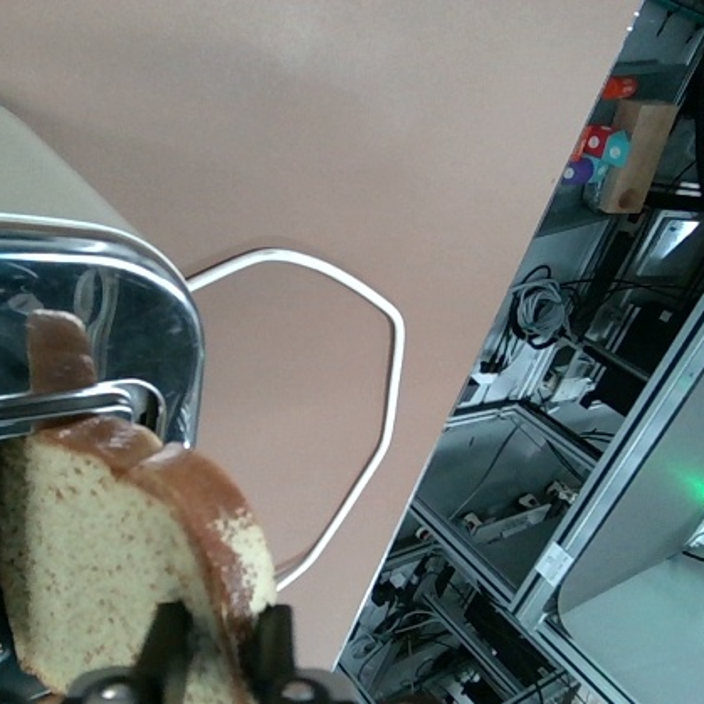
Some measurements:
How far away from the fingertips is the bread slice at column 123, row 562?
Around 34 millimeters.
